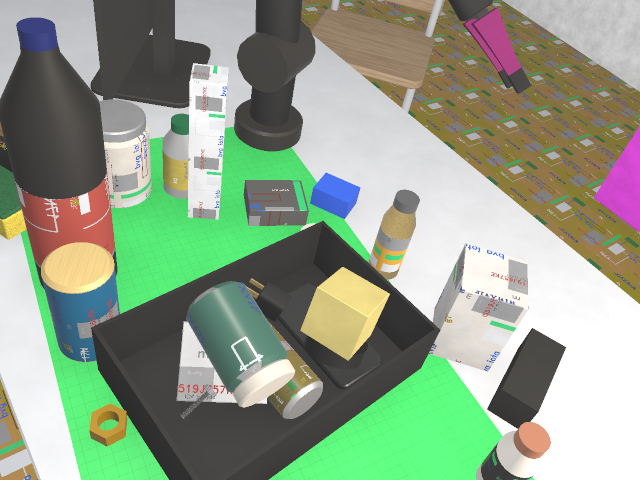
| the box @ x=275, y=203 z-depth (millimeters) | 816 |
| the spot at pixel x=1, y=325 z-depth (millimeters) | 646 |
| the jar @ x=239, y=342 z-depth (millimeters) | 538 |
